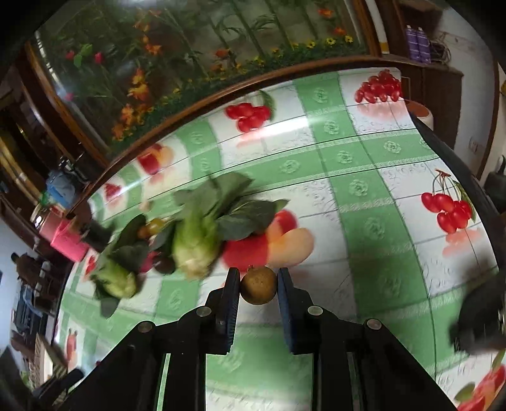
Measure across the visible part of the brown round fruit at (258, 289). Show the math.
Actual size ≈ 2.3 cm
Edges: (258, 267), (258, 305)
Size in pixels = 305 - 267 = 38 px
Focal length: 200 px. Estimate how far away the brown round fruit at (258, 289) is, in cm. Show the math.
Distance = focal length · actual size / size in pixels = 200 · 2.3 / 38 = 12.1 cm
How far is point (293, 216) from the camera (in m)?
0.184
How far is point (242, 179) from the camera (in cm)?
18.2
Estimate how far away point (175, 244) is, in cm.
17.5
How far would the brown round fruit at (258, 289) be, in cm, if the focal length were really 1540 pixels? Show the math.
Distance = focal length · actual size / size in pixels = 1540 · 2.3 / 38 = 93.2 cm
